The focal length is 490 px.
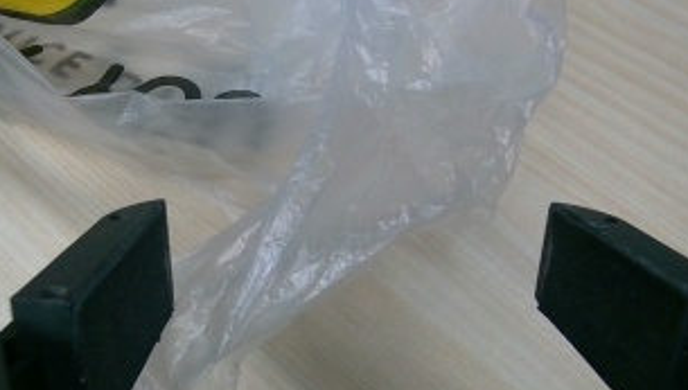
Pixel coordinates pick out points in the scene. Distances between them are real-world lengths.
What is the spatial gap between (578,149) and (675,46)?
7.4 centimetres

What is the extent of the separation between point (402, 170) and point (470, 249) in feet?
0.130

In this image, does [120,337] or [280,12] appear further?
[280,12]

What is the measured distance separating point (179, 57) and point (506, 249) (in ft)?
0.506

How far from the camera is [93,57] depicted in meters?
0.201

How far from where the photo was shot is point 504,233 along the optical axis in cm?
19.2

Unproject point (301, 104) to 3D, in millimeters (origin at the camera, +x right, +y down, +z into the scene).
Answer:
(-18, -37, 202)

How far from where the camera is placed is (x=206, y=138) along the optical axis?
19.5 centimetres

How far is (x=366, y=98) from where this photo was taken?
20.0 centimetres

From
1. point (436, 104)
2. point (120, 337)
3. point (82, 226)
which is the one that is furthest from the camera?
point (436, 104)

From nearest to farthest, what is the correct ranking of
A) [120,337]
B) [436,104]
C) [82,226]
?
[120,337] → [82,226] → [436,104]

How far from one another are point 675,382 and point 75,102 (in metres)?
0.204

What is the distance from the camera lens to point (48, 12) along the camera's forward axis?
0.169 m

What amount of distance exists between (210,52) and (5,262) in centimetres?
11.5

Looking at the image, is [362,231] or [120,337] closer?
[120,337]

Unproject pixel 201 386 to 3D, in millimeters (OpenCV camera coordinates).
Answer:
(-49, 66, 163)

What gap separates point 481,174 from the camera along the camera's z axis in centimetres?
20.0

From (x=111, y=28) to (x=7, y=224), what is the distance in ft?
0.279

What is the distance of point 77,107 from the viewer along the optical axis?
0.190 metres

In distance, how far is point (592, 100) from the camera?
0.216 metres

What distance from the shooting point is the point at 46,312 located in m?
0.060

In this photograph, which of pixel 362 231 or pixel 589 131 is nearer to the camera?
pixel 362 231

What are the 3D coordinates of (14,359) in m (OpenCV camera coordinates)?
(-0.044, 0.022, 0.061)
